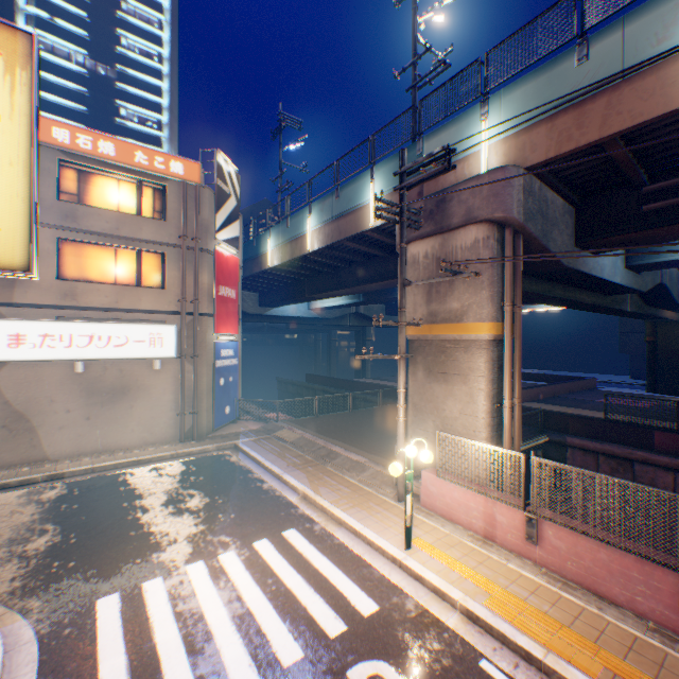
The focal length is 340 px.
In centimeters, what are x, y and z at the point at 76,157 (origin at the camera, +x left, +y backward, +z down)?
(1015, -1312, -703)

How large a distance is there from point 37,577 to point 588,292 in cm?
2114

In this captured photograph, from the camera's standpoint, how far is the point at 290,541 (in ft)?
26.4

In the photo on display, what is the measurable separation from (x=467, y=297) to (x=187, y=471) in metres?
11.2

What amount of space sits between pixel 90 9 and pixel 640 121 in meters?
53.0

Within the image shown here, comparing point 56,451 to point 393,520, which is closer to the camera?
point 393,520

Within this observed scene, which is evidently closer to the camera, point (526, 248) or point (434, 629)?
point (434, 629)

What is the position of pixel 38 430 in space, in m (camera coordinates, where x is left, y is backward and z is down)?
(11.06, -12.48, 3.34)

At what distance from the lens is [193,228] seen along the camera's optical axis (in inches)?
616

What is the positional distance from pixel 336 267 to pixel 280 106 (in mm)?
11494

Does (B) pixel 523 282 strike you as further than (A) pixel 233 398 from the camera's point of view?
No

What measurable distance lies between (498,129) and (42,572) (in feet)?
50.9

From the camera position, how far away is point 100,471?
478 inches

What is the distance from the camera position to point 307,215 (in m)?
18.5

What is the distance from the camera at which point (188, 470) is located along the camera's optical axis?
12.4 meters

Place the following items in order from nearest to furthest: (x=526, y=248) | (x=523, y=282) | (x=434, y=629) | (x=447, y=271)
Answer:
(x=434, y=629), (x=447, y=271), (x=526, y=248), (x=523, y=282)

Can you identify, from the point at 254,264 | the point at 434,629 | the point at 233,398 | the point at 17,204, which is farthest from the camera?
the point at 254,264

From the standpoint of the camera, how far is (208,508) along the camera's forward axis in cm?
957

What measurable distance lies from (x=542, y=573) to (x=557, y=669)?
214cm

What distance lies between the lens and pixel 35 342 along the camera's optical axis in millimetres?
12250

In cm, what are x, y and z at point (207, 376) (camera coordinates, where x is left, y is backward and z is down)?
(624, -1605, 173)

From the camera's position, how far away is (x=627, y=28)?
753 centimetres

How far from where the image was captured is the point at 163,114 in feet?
131
